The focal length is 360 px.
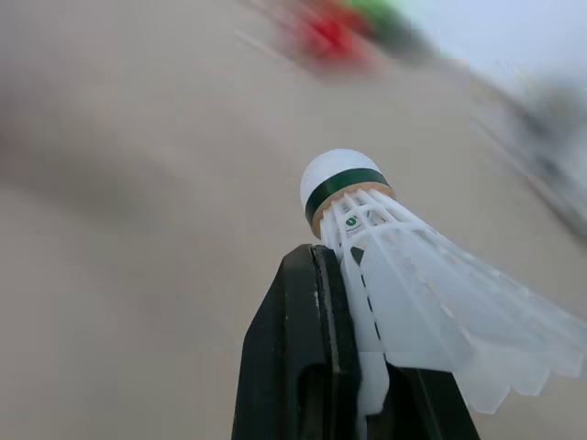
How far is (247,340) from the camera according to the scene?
0.07 meters

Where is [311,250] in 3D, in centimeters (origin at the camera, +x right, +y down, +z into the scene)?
(0.4, 0.7, 8.0)

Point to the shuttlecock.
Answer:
(395, 265)

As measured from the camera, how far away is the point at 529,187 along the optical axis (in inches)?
15.43

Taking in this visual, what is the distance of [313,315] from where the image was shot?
0.06 m

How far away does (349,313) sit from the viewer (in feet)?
0.21

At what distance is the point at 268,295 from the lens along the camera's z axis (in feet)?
0.24

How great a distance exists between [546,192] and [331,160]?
0.39 metres

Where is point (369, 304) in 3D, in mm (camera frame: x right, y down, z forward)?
(14, 15, 65)

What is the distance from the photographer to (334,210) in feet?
0.31

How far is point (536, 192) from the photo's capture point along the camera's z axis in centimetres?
38.7

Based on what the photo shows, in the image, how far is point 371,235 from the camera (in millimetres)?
77

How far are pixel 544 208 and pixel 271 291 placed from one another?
397 millimetres

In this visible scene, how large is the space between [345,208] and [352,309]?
0.03 m
